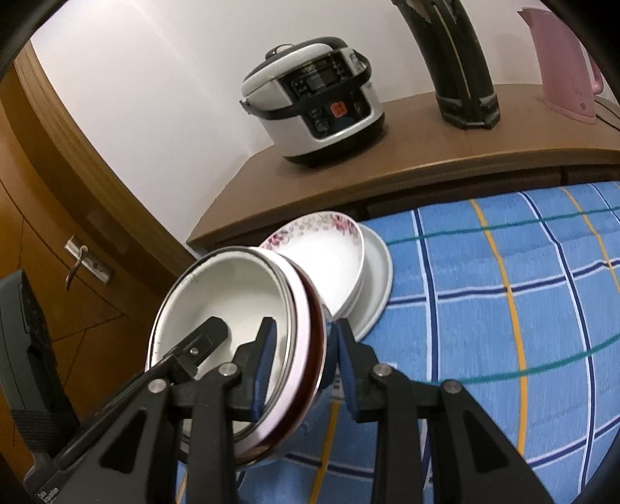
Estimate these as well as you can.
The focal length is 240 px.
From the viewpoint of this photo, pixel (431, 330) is 176 mm away.
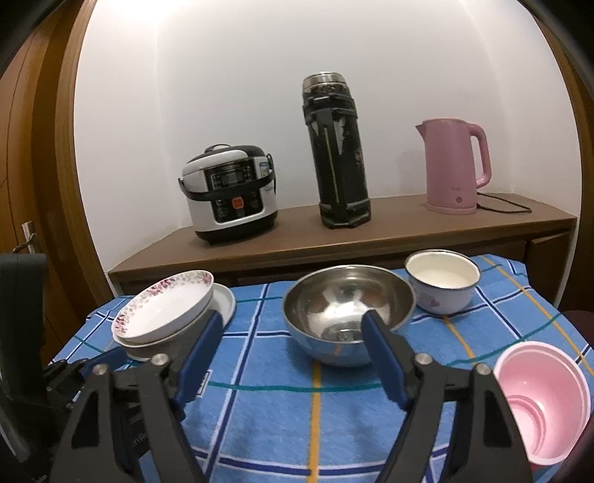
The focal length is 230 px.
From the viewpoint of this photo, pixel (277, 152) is 701 mm away.
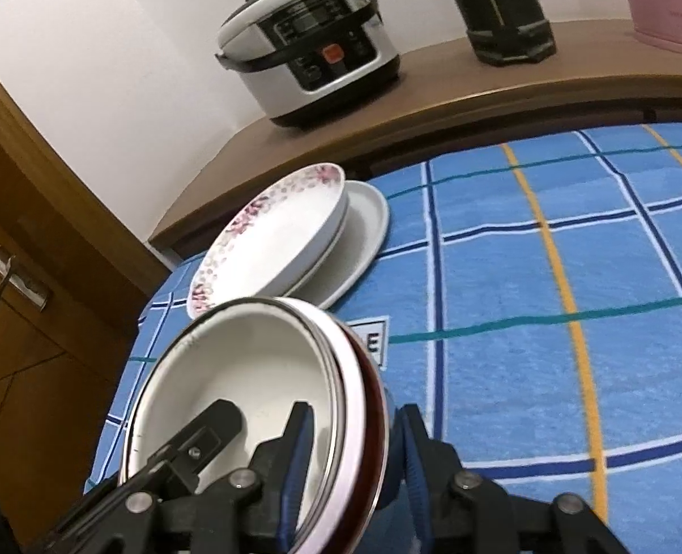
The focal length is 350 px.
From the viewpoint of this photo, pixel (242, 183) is 423 mm away.
